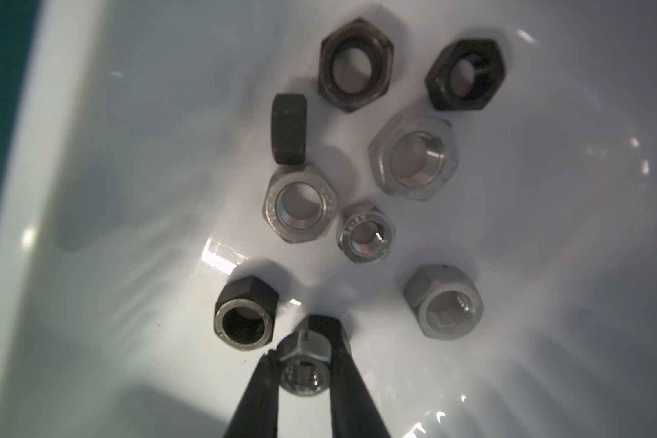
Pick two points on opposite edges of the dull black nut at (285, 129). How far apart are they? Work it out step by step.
Physical span ≈ 1.1 cm
Opposite edges: (271, 129), (306, 129)
Span in the image = 306 − 271 = 35 px
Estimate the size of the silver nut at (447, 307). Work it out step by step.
Physical span ≈ 2.9 cm
Opposite edges: (426, 266), (462, 336)
Span in the image = √((462 − 426)² + (336 − 266)²) = 79 px
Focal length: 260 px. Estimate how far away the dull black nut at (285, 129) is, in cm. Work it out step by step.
Depth = focal length × physical span ÷ span in the image = 260 × 1.1 ÷ 35 = 8.2 cm
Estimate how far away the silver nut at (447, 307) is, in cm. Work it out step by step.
Depth = focal length × physical span ÷ span in the image = 260 × 2.9 ÷ 79 = 9.5 cm
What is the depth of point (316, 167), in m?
0.09
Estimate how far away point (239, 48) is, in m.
0.08
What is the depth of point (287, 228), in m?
0.09
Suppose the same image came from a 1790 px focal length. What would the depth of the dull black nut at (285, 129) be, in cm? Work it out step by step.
Depth = focal length × physical span ÷ span in the image = 1790 × 1.1 ÷ 35 = 56.3 cm
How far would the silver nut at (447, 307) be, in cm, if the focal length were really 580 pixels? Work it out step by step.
Depth = focal length × physical span ÷ span in the image = 580 × 2.9 ÷ 79 = 21.3 cm
